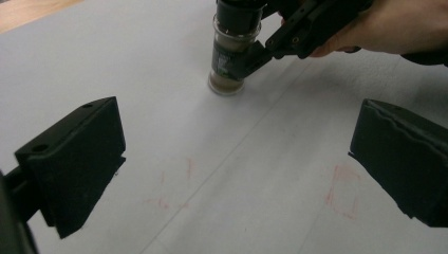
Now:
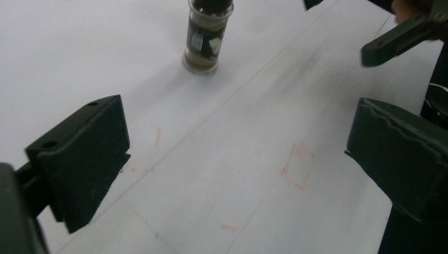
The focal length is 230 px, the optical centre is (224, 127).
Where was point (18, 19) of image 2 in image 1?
[49, 57]
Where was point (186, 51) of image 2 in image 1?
[211, 73]
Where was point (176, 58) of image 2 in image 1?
[203, 82]
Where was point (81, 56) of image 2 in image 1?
[108, 88]
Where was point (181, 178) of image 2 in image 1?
[216, 213]
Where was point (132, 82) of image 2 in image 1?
[159, 110]
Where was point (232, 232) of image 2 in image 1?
out of view
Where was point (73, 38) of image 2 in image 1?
[99, 70]
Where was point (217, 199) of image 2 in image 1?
[257, 235]
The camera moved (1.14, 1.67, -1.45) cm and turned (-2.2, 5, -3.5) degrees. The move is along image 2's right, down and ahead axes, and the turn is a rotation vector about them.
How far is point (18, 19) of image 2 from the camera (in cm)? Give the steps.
Match in image 1: (49, 57)
Lens distortion: small
Without the rotation = (49, 57) rotated by (2.2, -5, 3.5) degrees = (18, 29)
Disparity in y = 29 − 19 = 10 px
Pixels from centre = 29 − 127 = -98 px
Depth = (focal length × move down − pixels from centre × move ahead) / disparity = (230 × 1.67 − (-98) × (-1.45)) / 10 = (384.1 − 142.1) / 10 = 242 / 10 = 24.2 cm
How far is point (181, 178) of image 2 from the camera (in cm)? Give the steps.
Match in image 1: (216, 213)
Lens distortion: small
Without the rotation = (216, 213) rotated by (2.2, -5, 3.5) degrees = (191, 202)
Disparity in y = 202 − 178 = 24 px
Pixels from centre = 202 − 127 = 75 px
Depth = (focal length × move down − pixels from centre × move ahead) / disparity = (230 × 1.67 − 75 × (-1.45)) / 24 = (384.1 − (-108.75)) / 24 = 492.85 / 24 = 20.5 cm
